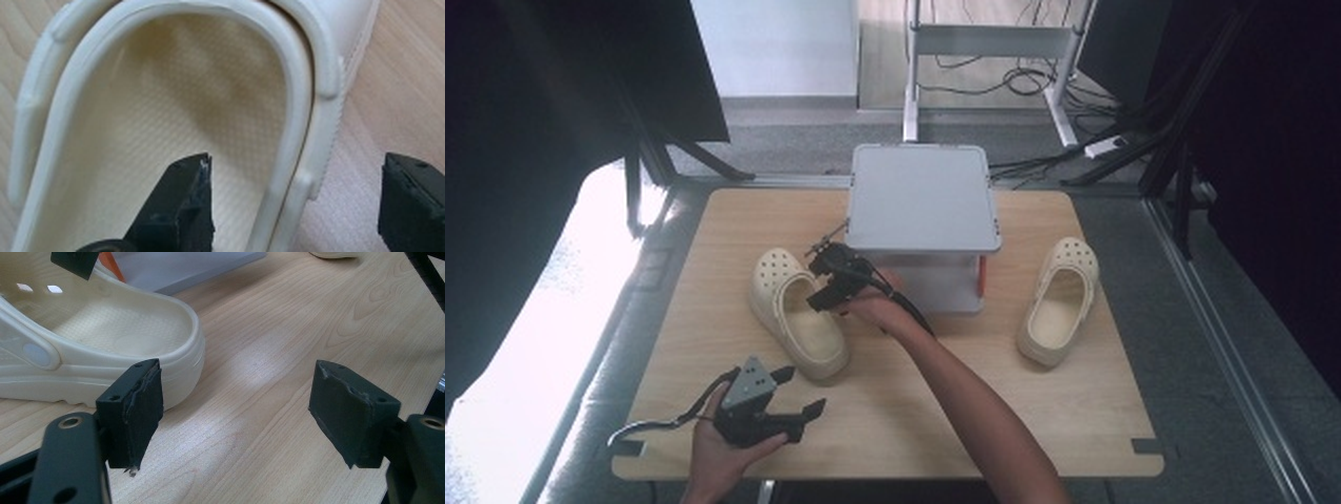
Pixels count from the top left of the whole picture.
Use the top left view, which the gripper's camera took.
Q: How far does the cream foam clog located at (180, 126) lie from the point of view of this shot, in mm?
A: 180 mm
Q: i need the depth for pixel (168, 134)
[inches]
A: 7.1 in
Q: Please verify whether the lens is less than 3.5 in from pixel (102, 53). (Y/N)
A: N
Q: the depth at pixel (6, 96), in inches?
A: 8.5 in
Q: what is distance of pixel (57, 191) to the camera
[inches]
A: 5.1 in
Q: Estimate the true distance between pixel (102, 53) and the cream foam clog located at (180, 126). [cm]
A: 7.1 cm
